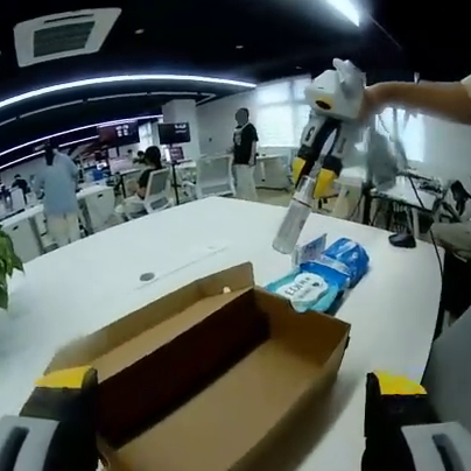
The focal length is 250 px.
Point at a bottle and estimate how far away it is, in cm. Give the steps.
Pixel: (300, 206)
Edges: (280, 252), (313, 178)
Span in pixels = sqrt((313 - 280)^2 + (252 - 178)^2) = 81 px
Real span ≈ 12.1 cm
Depth = focal length * real span / span in pixels = 250 * 12.1 / 81 = 37.3 cm
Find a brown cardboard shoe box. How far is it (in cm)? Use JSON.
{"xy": [212, 370], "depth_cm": 32.3}
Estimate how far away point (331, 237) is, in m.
0.719
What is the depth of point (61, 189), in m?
2.058
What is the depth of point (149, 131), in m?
5.630
